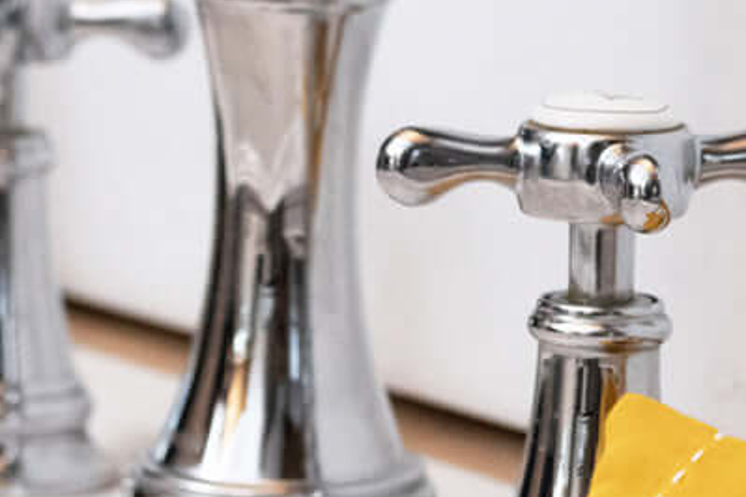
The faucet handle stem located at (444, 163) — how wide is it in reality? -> 12 mm.
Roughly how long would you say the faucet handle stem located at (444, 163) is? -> 25 mm.
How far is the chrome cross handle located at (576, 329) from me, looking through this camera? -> 754 mm.
